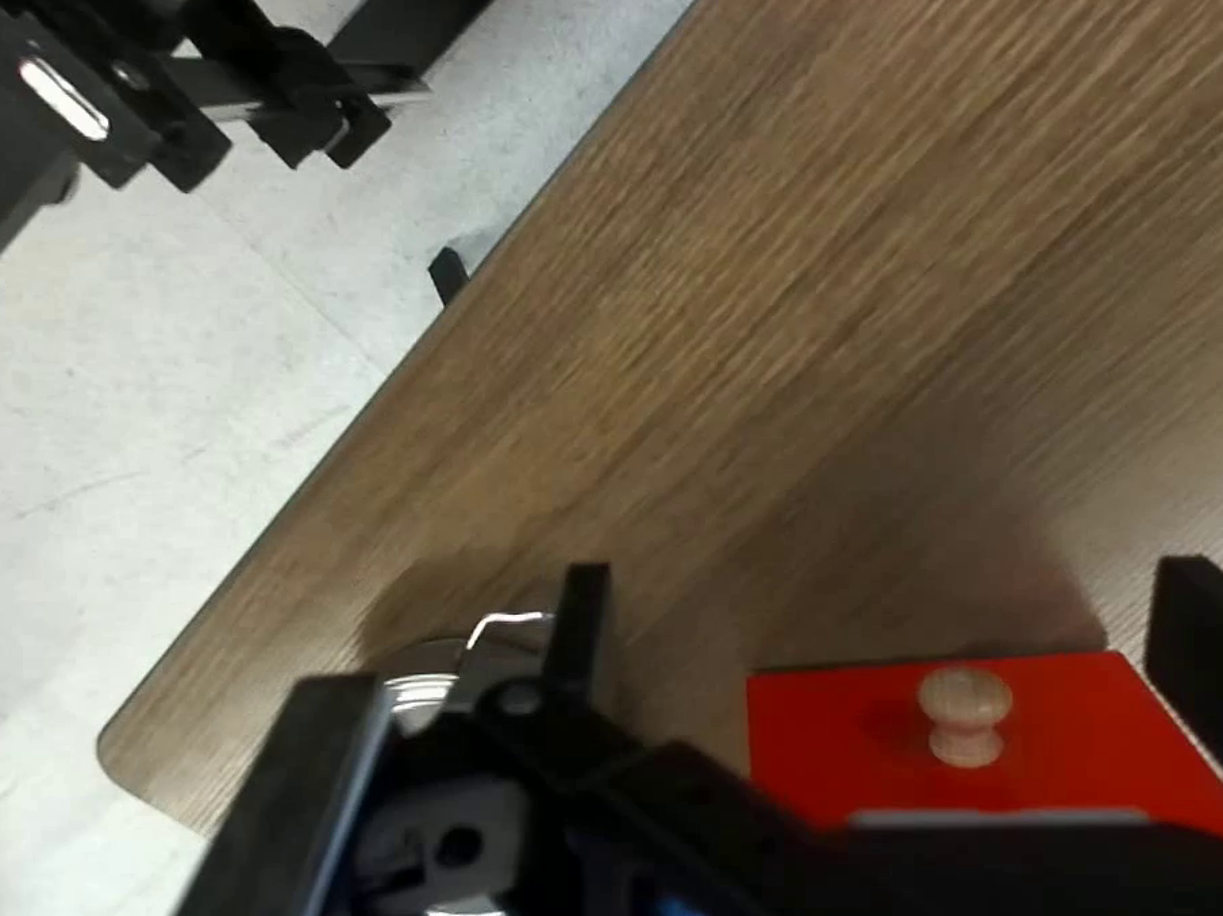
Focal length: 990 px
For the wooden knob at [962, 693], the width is 2.2 cm.
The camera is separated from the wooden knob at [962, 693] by 28.2 cm.
